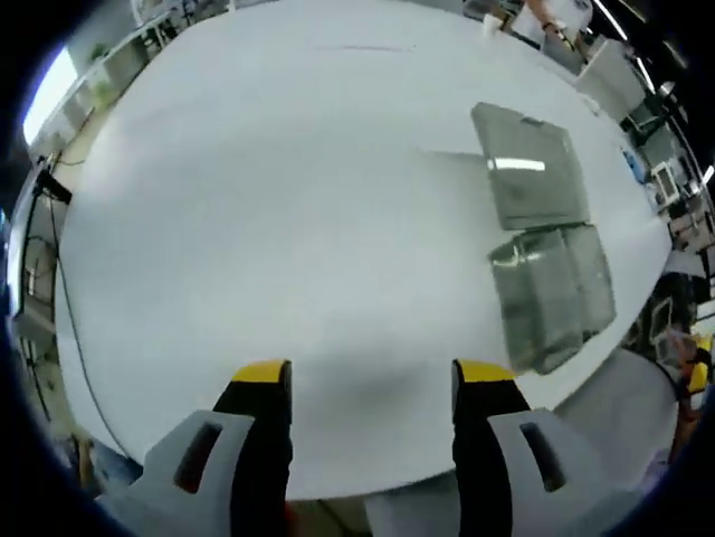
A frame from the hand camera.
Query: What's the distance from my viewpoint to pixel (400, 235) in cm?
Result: 19.2 cm
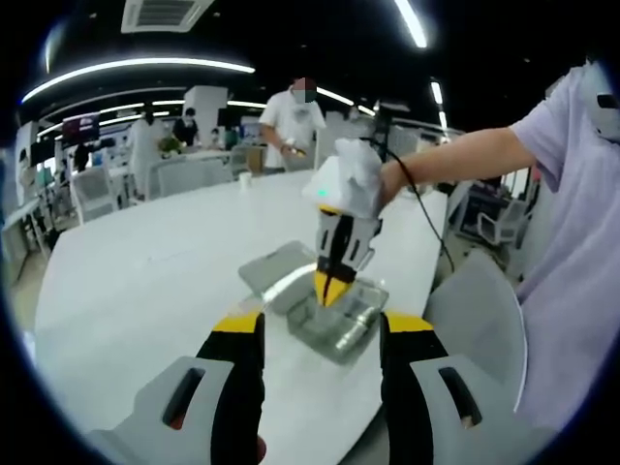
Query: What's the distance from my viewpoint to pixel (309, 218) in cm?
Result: 77.7 cm
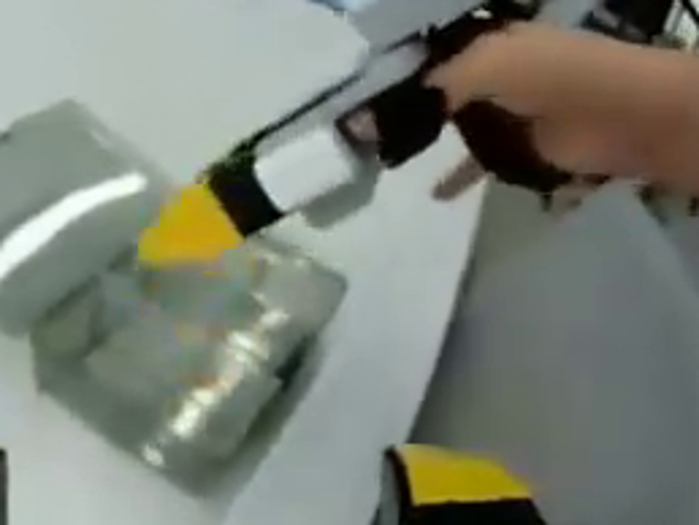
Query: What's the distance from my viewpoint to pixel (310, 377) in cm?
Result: 35.8 cm
